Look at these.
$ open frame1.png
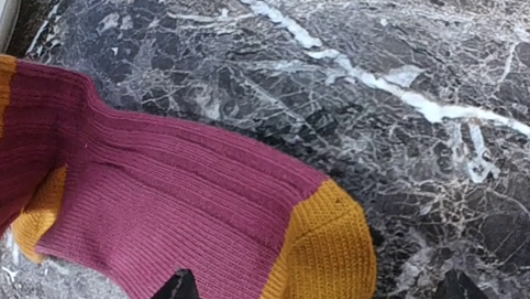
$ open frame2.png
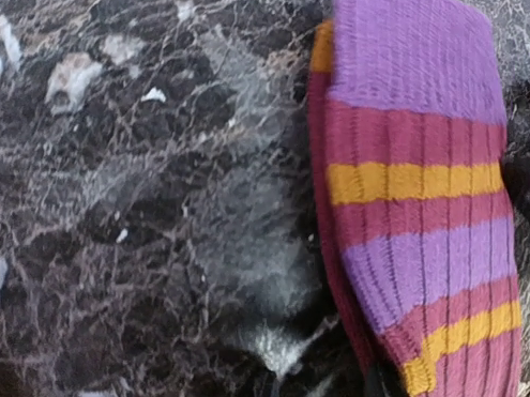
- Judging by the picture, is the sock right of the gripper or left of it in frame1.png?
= left
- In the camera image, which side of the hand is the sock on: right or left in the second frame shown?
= right
